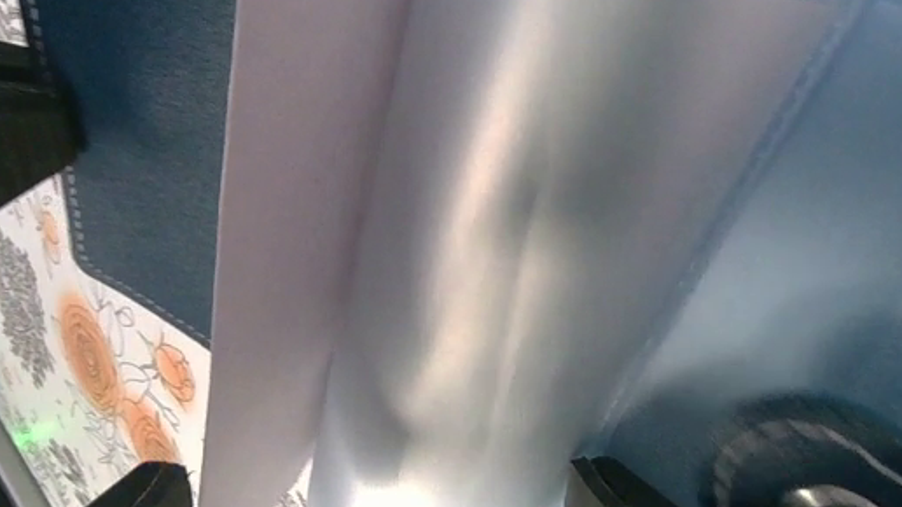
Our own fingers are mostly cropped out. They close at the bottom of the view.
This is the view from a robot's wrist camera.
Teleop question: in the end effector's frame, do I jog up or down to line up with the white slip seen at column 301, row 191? You'd move up.
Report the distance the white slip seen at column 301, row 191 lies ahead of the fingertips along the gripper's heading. 0.8 centimetres or so.
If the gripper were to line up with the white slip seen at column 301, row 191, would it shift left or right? Hmm, left.
